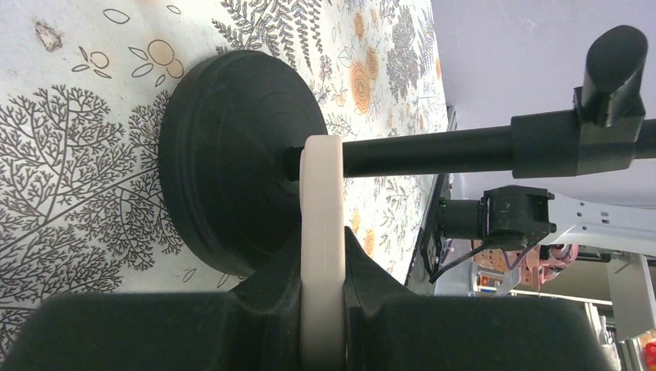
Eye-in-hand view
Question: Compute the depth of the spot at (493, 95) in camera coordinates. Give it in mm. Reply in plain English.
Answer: It's roughly 697 millimeters from the lens.

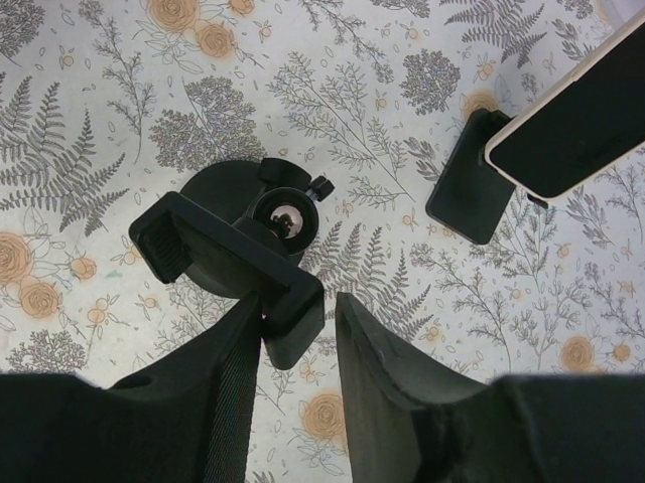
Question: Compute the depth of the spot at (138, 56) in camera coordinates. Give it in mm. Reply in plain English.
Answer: It's roughly 341 millimeters from the lens.

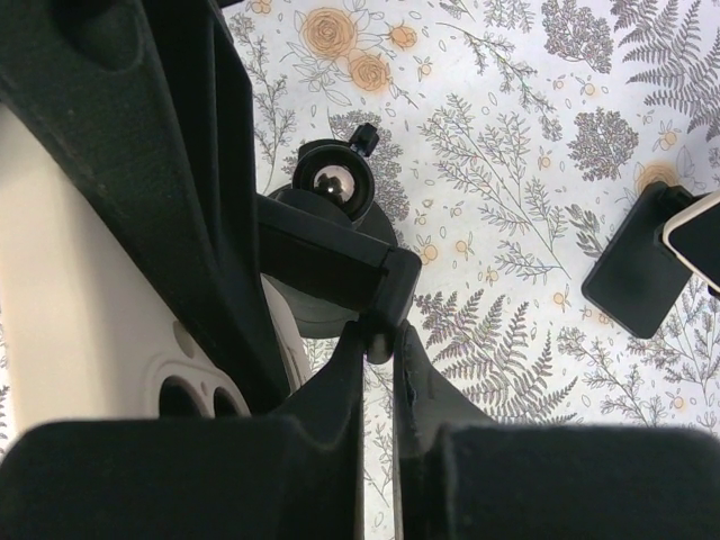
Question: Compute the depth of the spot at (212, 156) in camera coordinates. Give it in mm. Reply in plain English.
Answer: It's roughly 91 millimeters from the lens.

